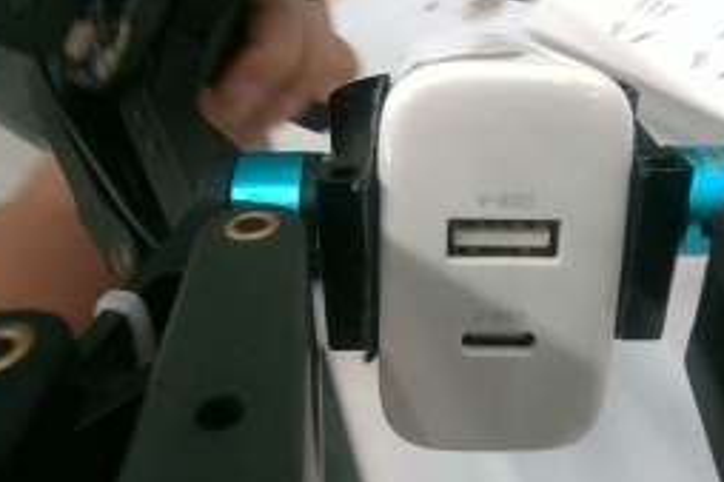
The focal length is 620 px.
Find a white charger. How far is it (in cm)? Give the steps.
Pixel: (505, 135)
Endpoints: (380, 245), (622, 245)
Size in pixels = 622 - 380 = 242 px
True size ≈ 3.4 cm
Distance from the camera = focal length · true size / size in pixels = 620 · 3.4 / 242 = 8.7 cm
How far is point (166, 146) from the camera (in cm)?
15.0
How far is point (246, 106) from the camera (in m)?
0.189
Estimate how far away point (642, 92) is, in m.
0.224
